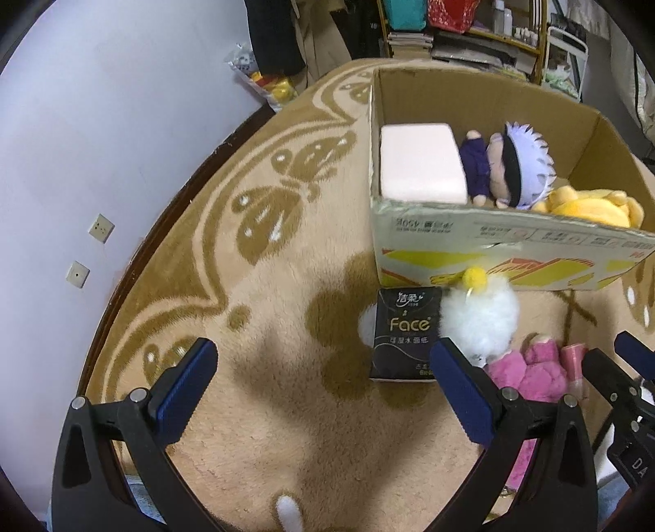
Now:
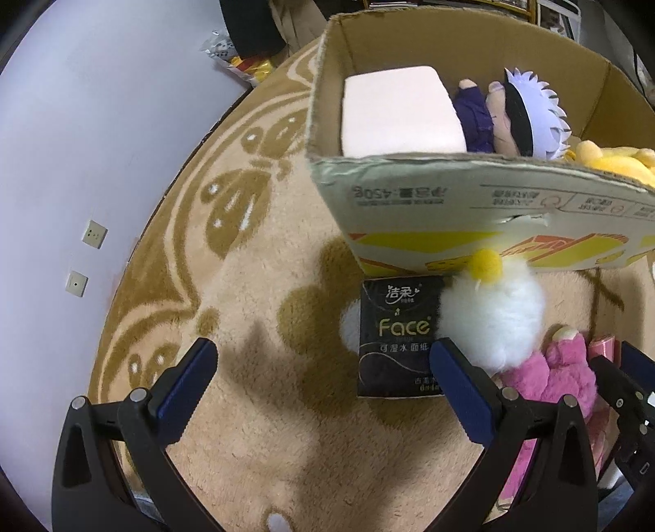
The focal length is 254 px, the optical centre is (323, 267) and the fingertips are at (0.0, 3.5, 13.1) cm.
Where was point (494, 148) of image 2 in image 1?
[489, 189]
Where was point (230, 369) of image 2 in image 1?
[259, 357]
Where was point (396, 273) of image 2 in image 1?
[404, 283]
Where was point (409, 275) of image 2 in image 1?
[415, 286]
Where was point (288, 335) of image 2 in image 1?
[315, 330]
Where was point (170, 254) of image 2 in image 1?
[198, 255]
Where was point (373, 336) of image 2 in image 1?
[385, 330]
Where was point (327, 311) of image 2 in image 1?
[348, 311]
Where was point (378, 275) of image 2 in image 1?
[390, 285]
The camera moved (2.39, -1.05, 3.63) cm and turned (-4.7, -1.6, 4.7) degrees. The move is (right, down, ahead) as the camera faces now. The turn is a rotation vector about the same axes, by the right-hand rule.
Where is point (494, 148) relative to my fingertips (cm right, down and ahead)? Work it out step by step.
Match in image 1: (489, 189)
Lens distortion: too large to triangulate
Depth by eye ~ 13.9 cm
Right of the camera ~ 12.5 cm
Down from the camera ~ -8.7 cm
From the fingertips = (right, down, depth) - fingertips = (12.5, -8.7, 13.9) - (0.0, 3.5, 13.1) = (12.5, -12.2, 0.8) cm
Is that point where the fingertips would close? no
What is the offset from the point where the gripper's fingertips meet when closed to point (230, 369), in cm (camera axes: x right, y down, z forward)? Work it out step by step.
Match in image 1: (259, 357)
Lens distortion: too large to triangulate
Depth by eye ~ 15.6 cm
Right of the camera ~ -6.5 cm
Down from the camera ~ 7.1 cm
From the fingertips = (right, down, depth) - fingertips = (-6.5, 7.1, 15.6) - (0.0, 3.5, 13.1) = (-6.5, 3.6, 2.5) cm
Is that point where the fingertips would close? no
